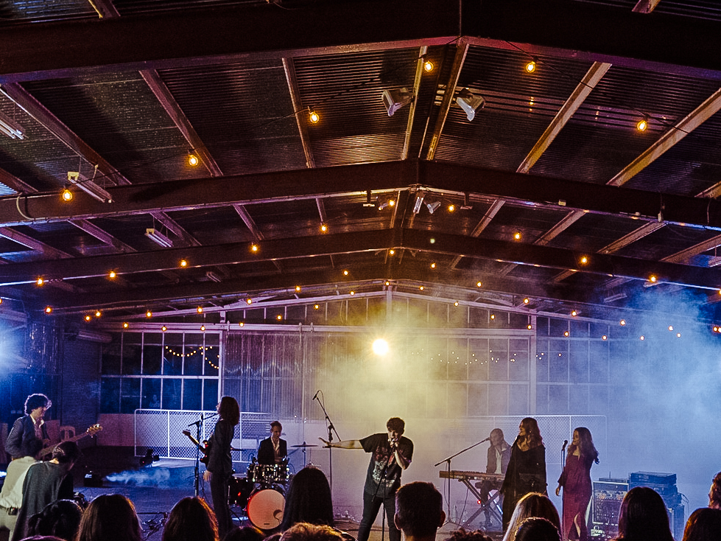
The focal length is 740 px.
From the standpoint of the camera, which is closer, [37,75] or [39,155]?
[37,75]

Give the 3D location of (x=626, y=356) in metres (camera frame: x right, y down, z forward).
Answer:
(6.00, 1.94, 16.49)

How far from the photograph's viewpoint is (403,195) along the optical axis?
10381 mm

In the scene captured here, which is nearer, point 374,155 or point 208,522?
point 208,522

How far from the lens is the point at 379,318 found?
16165 millimetres

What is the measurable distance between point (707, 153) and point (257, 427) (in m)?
11.1

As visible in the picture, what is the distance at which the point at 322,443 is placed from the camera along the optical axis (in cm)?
1524

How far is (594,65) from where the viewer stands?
5842 millimetres

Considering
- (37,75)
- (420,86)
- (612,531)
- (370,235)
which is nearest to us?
(37,75)

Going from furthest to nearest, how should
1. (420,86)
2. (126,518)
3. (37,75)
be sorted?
(420,86)
(37,75)
(126,518)

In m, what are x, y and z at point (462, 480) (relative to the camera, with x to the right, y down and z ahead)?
(1.68, 3.46, 12.04)

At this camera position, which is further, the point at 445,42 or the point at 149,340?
the point at 149,340

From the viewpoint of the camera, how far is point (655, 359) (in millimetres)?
16601

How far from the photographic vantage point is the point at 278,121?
7134 millimetres

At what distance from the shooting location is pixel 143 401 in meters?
17.3

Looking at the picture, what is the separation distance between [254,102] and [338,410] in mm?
10127

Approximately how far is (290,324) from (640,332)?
7860 mm

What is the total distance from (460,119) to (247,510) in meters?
5.47

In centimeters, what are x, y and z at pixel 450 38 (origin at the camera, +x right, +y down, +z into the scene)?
(61, -157, 511)

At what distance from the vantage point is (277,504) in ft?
29.8

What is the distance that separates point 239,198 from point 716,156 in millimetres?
5060

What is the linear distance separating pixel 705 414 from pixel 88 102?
50.4 ft

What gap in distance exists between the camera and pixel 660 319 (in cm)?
1627
